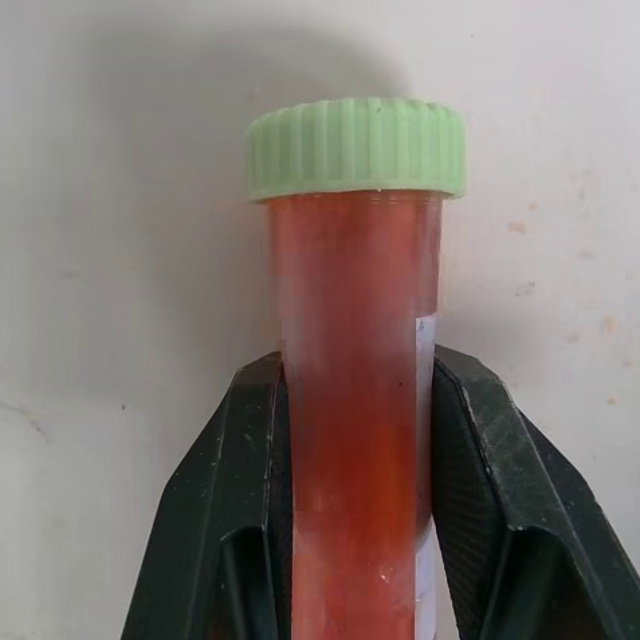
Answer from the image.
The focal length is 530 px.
The maximum extent of the green cap is roughly 3.3 centimeters.
Width-wise, the green cap comes in at 1.2 centimeters.
The segment joining the red test tube and the green cap has a length of 3.6 centimeters.
The range from the camera to the green cap is 7.1 centimeters.
